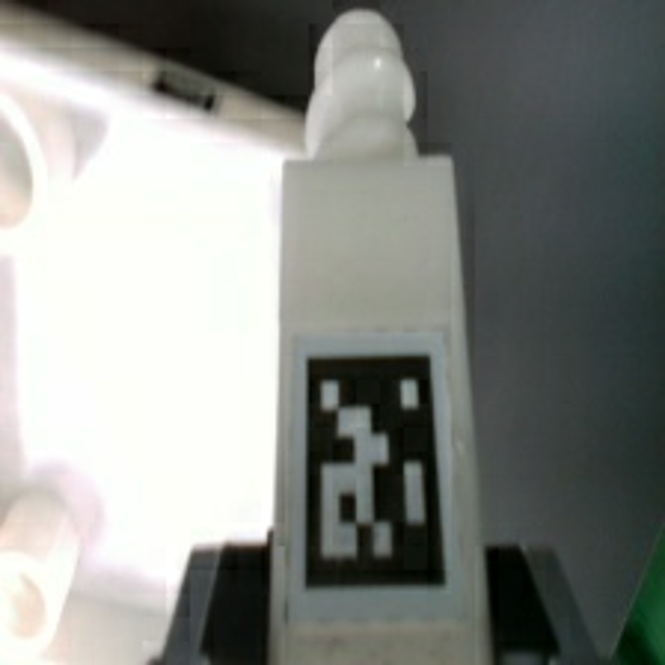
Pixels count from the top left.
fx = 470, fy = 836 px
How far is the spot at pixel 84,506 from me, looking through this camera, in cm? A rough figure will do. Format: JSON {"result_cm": 22}
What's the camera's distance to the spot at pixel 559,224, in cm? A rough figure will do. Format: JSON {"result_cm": 20}
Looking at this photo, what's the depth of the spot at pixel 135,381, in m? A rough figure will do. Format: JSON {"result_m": 0.21}
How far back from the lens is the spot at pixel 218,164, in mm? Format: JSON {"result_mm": 184}
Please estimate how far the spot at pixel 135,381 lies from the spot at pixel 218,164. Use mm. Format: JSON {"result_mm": 68}
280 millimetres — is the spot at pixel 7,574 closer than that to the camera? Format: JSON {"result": true}
